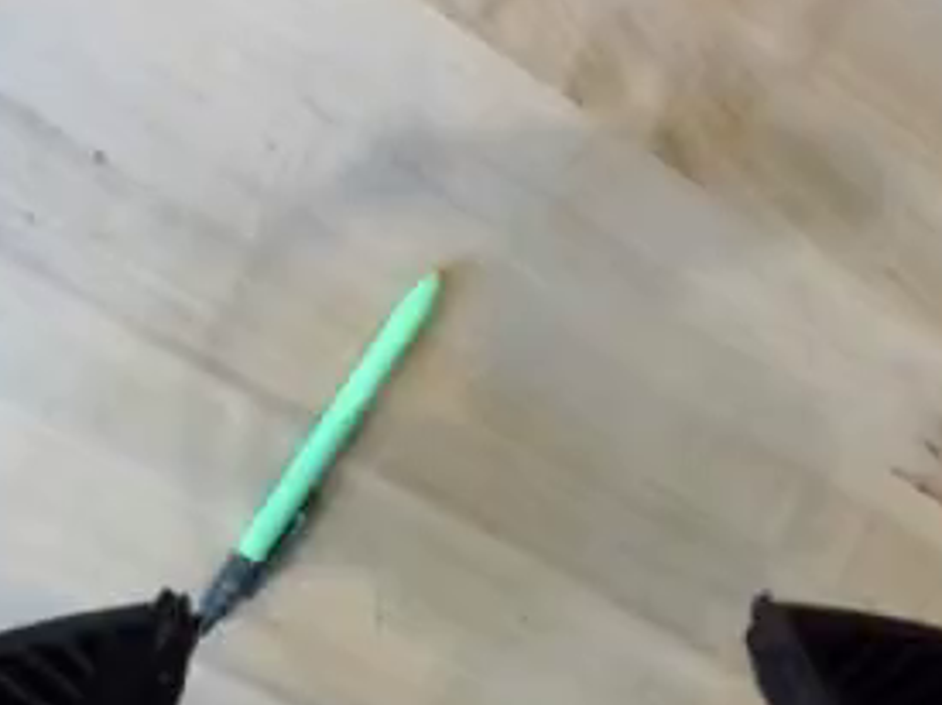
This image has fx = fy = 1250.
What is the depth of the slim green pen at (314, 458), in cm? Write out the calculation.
Actual span ≈ 14.3 cm
Endpoints: (209, 624), (434, 271)
Span in the image = √((434 - 209)² + (624 - 271)²) = 419 px
Depth = focal length · actual span / span in the image = 1250 · 14.3 / 419 = 42.7 cm
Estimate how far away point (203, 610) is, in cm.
43.5
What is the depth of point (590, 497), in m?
0.445
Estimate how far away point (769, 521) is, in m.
0.454
